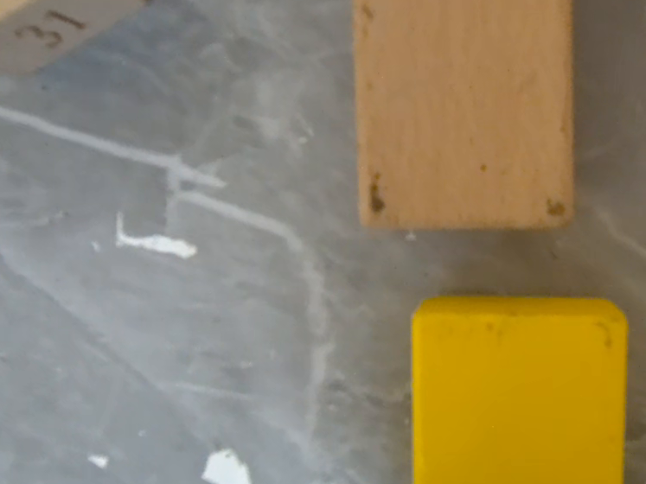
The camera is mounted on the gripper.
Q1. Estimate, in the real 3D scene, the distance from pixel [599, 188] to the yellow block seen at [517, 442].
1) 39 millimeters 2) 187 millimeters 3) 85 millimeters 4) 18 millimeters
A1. 1

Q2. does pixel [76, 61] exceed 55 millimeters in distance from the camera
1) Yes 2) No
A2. 1

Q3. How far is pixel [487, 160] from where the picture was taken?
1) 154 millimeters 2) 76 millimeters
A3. 2

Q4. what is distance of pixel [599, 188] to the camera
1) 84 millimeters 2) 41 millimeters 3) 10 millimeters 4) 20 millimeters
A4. 1

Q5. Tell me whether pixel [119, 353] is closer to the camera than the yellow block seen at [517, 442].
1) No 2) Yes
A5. 1

